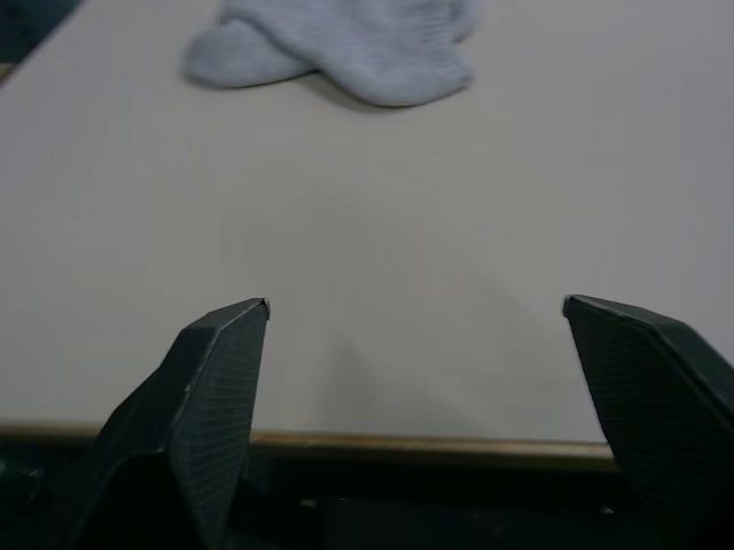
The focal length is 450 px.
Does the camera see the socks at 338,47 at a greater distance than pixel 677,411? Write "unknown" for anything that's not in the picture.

yes

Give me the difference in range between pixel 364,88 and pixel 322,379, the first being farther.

9.1 cm

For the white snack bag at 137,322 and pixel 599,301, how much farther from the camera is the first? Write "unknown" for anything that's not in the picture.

unknown

